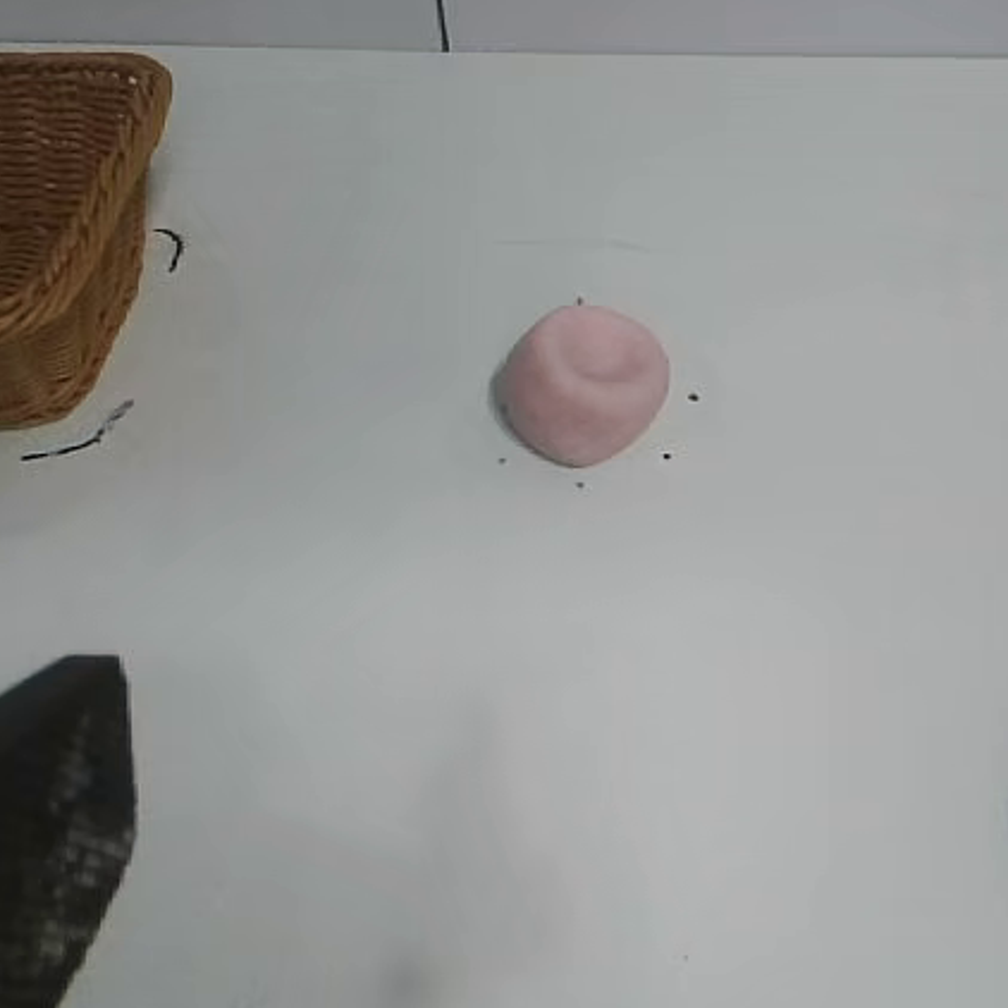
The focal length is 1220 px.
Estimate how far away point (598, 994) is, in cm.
34.7
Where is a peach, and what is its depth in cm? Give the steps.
Pixel: (579, 385)
Edge pixels: (523, 444), (643, 324)
Size in pixels = √((643 - 523)² + (444 - 324)²) = 170 px
Physical size ≈ 6.9 cm
Depth = focal length · physical size / size in pixels = 1220 · 6.9 / 170 = 49.5 cm
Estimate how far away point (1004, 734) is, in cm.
40.3
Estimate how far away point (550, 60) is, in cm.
70.4
